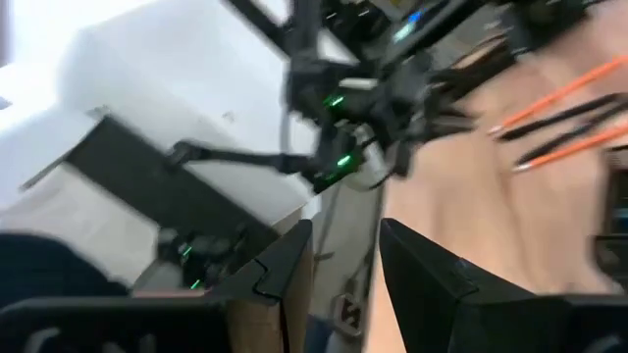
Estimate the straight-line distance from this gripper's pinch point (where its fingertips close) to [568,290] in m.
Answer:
0.286

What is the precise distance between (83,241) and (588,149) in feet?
7.477

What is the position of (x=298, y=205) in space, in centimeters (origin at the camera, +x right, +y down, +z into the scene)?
(-23.1, 30.2, 342.7)

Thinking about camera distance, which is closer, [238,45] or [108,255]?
[108,255]

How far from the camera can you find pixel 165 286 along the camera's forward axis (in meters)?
1.328

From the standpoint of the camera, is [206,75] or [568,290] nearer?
[568,290]

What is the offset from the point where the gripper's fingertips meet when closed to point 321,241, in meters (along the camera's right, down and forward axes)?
(-0.002, 0.511, 2.513)

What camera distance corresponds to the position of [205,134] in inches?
114.51

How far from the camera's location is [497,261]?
0.354 meters

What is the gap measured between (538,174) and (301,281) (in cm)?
41.1

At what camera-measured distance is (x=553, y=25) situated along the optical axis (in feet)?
1.668

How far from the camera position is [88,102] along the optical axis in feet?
8.224

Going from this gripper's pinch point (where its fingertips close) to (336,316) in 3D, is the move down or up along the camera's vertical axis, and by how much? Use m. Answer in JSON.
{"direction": "down", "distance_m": 0.168}

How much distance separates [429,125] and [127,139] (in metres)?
2.111

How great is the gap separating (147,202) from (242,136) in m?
1.205

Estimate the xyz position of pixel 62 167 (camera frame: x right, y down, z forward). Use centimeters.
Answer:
(-158.8, -6.2, 193.7)

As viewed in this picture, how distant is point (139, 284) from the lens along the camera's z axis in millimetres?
1281

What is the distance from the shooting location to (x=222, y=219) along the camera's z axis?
7.386 ft

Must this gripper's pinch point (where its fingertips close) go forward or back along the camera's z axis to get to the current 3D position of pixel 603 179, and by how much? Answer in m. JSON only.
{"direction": "forward", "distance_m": 0.210}

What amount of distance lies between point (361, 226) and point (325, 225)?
543 mm

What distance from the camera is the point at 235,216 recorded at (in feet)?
7.513

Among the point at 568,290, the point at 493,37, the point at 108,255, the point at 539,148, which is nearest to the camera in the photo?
the point at 568,290

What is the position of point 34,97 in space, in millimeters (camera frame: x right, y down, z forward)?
(-2098, -586, 2313)

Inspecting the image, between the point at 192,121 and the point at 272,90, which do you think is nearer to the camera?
the point at 192,121

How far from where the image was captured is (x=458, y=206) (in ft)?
1.491

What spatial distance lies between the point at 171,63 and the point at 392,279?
10.518ft

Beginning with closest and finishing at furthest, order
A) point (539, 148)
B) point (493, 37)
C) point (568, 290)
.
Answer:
point (568, 290) < point (539, 148) < point (493, 37)
